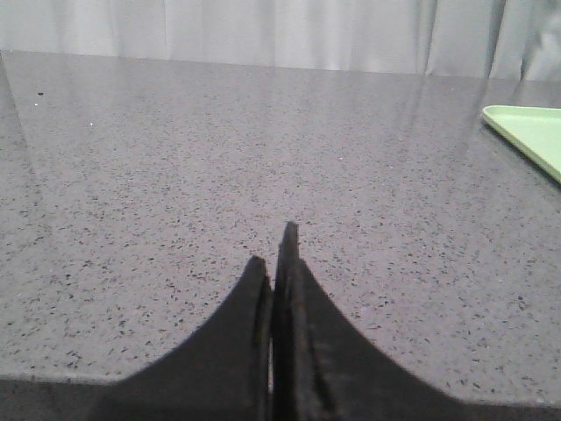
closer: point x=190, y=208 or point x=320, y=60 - point x=190, y=208
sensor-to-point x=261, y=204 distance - 0.307 m
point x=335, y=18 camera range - 0.710 m
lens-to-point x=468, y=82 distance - 0.696 m
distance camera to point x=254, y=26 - 0.717 m
